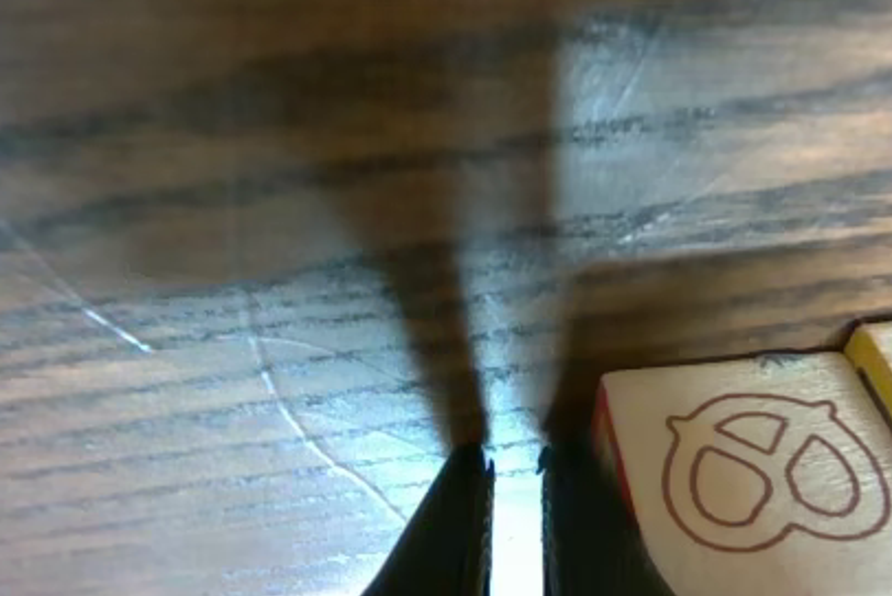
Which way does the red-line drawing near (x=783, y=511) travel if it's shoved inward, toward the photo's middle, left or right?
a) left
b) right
a) left

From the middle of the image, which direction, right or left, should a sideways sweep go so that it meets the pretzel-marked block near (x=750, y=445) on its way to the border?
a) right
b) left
a) right

